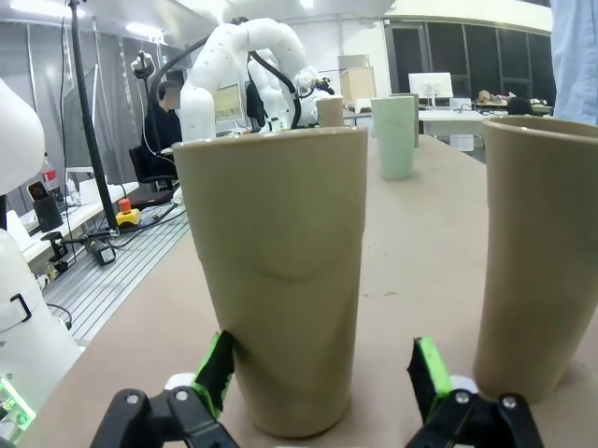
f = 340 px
1. Can you tell how far the surface at [40, 91] is from the camera?
approximately 9.3 feet
2. The surface at [448, 321] and the surface at [150, 131]: how much farther off is the second one?
approximately 8.6 feet
3. Of the surface at [110, 327] and the surface at [130, 64], which sits deeper in the scene?
the surface at [130, 64]
